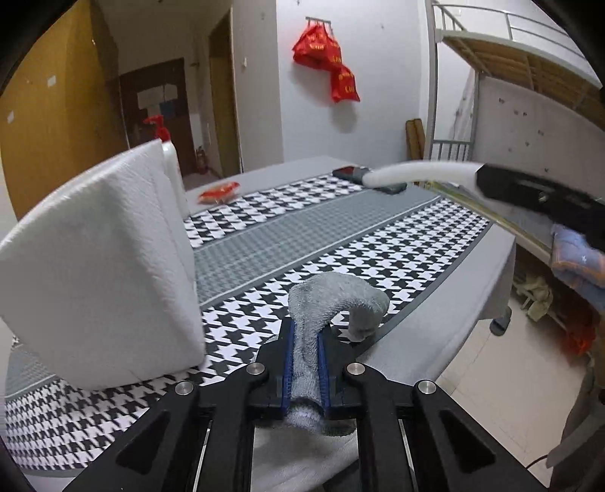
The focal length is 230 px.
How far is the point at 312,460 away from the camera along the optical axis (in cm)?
11.3

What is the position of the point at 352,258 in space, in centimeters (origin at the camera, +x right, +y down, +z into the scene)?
(5.7, -0.6, 27.5)

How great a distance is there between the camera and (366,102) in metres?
1.461

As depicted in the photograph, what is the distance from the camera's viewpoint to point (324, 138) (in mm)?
1459

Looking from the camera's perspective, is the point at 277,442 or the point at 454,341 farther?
the point at 454,341

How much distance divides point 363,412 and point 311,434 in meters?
0.099

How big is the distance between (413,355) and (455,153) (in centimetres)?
201.2

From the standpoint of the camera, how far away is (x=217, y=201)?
0.418 m

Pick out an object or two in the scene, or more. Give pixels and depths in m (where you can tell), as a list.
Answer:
- grey sock [333,303]: 0.119 m
- houndstooth cloth [378,246]: 0.293 m
- white foam box [98,273]

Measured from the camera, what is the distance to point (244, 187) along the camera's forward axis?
482 millimetres

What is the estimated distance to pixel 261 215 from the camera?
1.223ft

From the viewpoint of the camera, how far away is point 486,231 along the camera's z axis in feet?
1.059

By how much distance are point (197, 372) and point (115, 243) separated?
0.420ft

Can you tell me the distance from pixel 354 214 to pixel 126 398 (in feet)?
1.265

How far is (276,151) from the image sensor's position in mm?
1435

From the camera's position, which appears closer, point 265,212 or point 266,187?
point 265,212

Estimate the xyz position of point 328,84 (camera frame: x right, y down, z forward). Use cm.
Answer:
(16.5, -120.3, 122.7)

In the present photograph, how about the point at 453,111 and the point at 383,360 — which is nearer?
the point at 383,360
